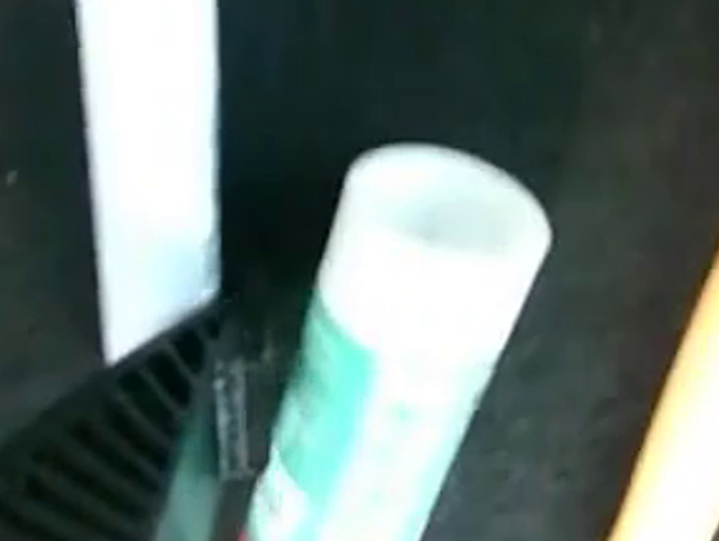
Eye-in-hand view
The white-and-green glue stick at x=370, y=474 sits 0.136 metres from the camera.
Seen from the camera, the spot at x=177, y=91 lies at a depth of 0.126 metres.
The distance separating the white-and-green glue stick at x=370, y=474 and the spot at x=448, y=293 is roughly 0.028 metres.
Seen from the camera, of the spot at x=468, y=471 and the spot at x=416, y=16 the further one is the spot at x=468, y=471.
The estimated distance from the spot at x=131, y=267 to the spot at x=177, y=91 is 0.025 metres.
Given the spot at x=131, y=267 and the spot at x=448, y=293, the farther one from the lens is the spot at x=131, y=267.
